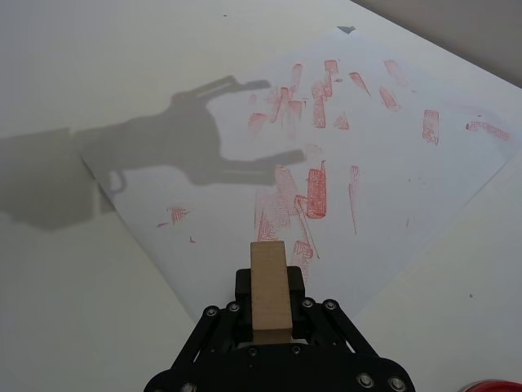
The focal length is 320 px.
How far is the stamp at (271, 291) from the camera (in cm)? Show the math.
Actual span ≈ 1.8 cm
Endpoints: (251, 293), (290, 291)
Apparent span = √((290 - 251)² + (293 - 291)²) = 39 px
Distance from the camera = focal length · actual span / apparent span = 320 · 1.8 / 39 = 14.8 cm
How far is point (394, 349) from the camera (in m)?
0.175
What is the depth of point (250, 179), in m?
0.234
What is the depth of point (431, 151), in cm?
25.4
